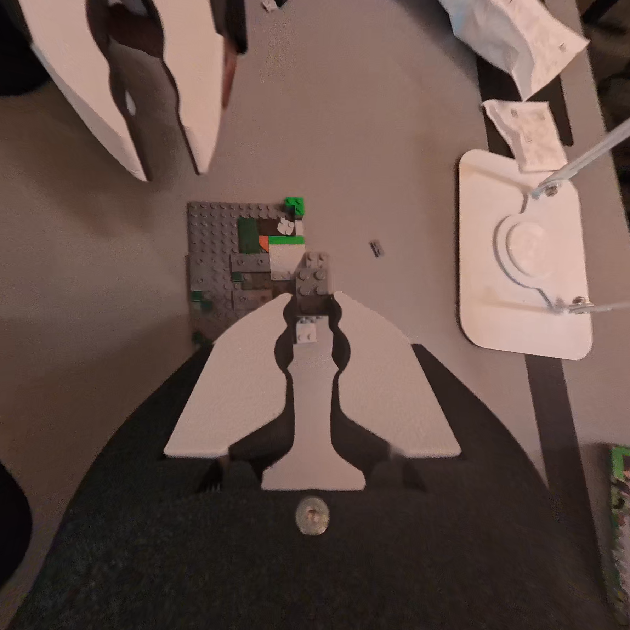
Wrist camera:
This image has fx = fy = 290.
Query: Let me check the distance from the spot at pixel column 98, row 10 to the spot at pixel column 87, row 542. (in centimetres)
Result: 18.7 cm.
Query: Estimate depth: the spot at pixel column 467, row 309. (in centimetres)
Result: 28.8 cm.
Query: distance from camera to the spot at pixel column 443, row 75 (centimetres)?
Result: 34.2 cm.
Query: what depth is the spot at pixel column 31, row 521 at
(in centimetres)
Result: 18.4 cm.
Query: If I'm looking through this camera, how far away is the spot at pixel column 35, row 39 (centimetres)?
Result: 11.0 cm.
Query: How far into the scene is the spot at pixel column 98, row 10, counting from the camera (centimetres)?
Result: 11.8 cm.
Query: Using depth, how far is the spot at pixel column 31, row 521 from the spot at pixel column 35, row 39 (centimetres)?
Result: 26.4 cm.
